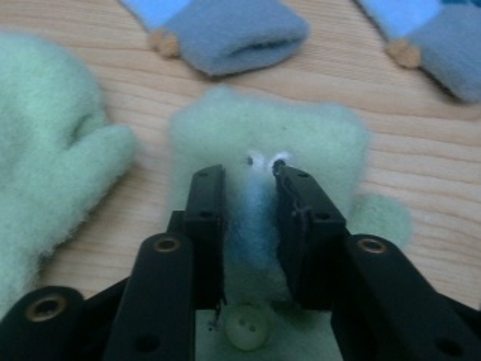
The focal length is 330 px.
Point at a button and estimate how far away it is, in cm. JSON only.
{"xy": [247, 324], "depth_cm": 8.0}
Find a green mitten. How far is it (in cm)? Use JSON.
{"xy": [15, 155], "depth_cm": 10.7}
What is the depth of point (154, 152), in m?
0.134
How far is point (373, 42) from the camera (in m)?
0.173
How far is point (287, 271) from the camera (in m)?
0.079
